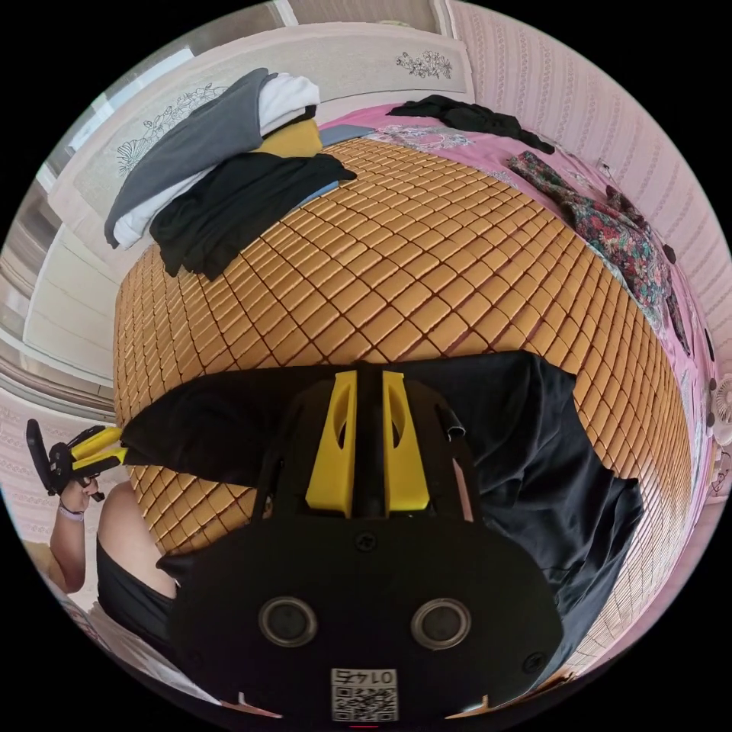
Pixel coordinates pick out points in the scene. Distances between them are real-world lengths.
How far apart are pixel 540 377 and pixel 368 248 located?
0.220m

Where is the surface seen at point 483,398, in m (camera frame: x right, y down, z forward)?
(0.095, 0.019, 0.156)

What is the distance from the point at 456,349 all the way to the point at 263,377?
178 millimetres

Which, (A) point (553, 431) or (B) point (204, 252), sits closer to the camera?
(A) point (553, 431)

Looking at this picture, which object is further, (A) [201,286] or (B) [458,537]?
(A) [201,286]

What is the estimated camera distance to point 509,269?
0.194 m

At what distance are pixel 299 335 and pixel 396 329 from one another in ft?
0.307

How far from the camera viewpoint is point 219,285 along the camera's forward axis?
9.80 inches

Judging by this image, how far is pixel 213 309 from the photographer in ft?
0.782

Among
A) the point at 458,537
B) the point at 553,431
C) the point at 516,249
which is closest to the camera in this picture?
the point at 458,537

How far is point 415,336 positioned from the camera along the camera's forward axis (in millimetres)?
186

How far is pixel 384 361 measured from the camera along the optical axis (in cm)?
18.3

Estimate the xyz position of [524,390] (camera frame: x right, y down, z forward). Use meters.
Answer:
(0.133, 0.013, 0.148)

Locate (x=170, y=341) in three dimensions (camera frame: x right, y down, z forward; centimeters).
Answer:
(-28.6, -4.9, 24.1)

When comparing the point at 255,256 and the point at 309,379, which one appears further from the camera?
the point at 255,256

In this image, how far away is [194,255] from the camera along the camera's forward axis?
0.742 feet

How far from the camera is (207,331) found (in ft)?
0.751

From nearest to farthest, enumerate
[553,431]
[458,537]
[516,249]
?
[458,537] → [553,431] → [516,249]

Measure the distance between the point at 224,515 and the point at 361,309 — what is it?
250mm

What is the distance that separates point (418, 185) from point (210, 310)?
360mm

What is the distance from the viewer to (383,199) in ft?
0.818

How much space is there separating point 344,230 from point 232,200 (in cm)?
16.6

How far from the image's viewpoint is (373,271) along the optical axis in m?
0.212
